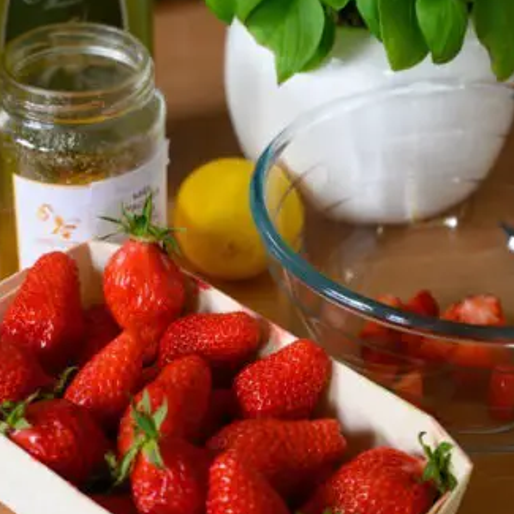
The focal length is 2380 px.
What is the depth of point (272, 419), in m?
0.864
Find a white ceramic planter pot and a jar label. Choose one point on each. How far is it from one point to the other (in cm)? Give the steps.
White ceramic planter pot: pixel (383, 130), depth: about 102.7 cm
Jar label: pixel (84, 207), depth: about 95.0 cm
Gap across the image: about 12.8 cm
Depth gap = 102.7 - 95.0 = 7.7 cm
Straight-line distance = sqrt(gap across the image^2 + depth gap^2) = sqrt(12.8^2 + 7.7^2) = 14.9 cm
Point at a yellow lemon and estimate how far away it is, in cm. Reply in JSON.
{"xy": [231, 219], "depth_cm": 99.4}
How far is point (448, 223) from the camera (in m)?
1.053
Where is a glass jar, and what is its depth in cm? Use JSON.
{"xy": [75, 139], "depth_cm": 95.7}
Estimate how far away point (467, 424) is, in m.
0.926
